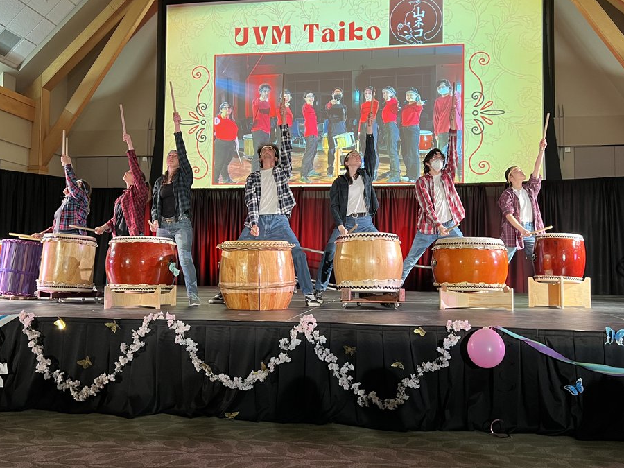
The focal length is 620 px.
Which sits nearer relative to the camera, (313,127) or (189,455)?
(189,455)

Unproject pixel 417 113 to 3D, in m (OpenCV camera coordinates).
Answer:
(1.53, -1.75, 8.97)

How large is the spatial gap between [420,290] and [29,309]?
629cm

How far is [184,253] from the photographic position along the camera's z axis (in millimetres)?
5150

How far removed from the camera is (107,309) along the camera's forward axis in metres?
4.40

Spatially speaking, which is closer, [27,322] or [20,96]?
[27,322]

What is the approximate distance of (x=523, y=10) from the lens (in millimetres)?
8950

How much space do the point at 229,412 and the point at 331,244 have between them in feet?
8.95

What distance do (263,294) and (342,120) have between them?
5.28 m

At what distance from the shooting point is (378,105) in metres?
9.07

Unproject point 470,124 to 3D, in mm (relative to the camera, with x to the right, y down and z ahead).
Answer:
(2286, -1581, 8915)

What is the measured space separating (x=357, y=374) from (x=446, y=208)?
2.40 metres

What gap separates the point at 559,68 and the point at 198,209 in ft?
20.4

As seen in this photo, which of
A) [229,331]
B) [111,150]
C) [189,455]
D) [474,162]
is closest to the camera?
[189,455]

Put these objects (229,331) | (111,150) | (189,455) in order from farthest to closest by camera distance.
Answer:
(111,150) > (229,331) > (189,455)

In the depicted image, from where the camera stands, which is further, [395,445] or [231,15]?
[231,15]

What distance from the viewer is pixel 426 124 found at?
891 cm

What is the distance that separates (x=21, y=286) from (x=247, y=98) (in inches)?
180

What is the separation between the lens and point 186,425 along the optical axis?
3326 mm

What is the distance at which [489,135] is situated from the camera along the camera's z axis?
8.85m

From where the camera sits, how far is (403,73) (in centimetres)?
908

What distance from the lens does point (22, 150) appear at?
10.0m

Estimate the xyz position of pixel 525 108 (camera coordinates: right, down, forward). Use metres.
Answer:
(3.03, -1.78, 8.78)
